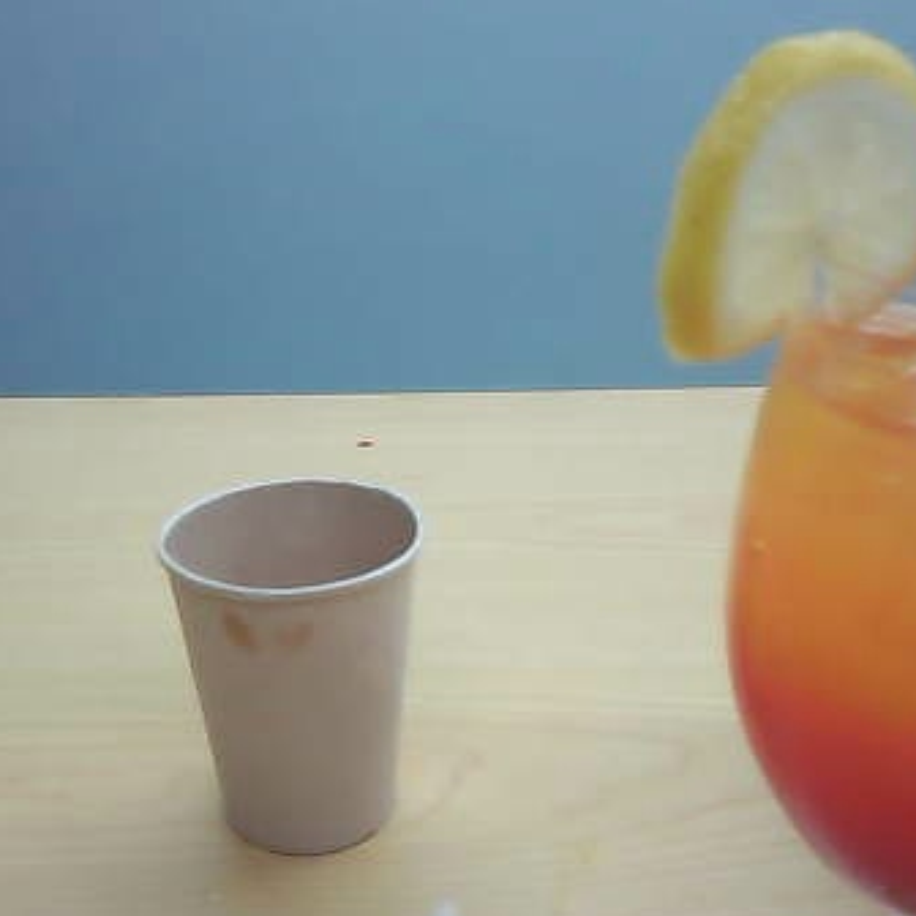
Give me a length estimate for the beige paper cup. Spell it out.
Eleven centimetres
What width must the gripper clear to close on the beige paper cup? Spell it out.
Six centimetres
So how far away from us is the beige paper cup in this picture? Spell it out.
Thirty-two centimetres
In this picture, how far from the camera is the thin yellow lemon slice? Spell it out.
Seventeen centimetres
